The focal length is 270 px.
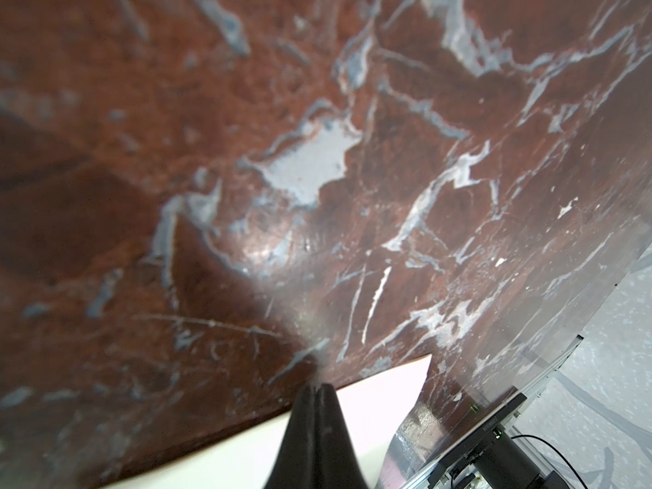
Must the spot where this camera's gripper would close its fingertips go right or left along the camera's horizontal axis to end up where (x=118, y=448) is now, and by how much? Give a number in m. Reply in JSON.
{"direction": "left", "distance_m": 0.046}

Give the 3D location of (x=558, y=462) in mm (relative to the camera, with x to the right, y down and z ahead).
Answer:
(514, 452, 627)

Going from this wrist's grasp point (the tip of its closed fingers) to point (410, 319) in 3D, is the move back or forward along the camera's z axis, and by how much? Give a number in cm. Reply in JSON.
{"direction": "forward", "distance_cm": 1.8}

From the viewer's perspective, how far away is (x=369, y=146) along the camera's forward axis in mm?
61

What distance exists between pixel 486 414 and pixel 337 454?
41.5cm

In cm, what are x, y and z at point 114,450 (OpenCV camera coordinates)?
(-5.1, 4.6, 6.3)

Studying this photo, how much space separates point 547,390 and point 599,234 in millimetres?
594

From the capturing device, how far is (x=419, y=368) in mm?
145

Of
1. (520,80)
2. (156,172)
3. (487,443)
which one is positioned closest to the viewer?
(156,172)

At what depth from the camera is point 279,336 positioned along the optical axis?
7.5cm

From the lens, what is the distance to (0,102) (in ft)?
0.098

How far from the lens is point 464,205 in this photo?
0.093m

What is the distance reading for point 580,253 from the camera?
0.693ft

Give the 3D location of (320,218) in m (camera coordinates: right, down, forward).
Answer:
(-0.002, -0.006, 0.063)

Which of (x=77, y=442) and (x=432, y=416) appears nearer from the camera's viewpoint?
(x=77, y=442)

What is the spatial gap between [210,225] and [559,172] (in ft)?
0.467

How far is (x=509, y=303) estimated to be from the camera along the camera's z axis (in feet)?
0.584

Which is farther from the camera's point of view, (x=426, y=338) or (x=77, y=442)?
(x=426, y=338)

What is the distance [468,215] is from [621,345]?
0.665 meters

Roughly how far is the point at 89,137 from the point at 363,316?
81mm

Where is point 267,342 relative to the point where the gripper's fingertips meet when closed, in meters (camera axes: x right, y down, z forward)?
(-0.013, -0.025, -0.022)

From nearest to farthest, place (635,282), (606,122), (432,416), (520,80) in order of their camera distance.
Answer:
1. (520,80)
2. (606,122)
3. (432,416)
4. (635,282)

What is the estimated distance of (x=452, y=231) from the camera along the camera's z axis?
97 mm

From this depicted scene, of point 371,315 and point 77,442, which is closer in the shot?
point 77,442

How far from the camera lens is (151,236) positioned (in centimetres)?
4.5

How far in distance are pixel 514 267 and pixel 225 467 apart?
0.158 m

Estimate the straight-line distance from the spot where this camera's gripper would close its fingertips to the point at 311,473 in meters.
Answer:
0.034
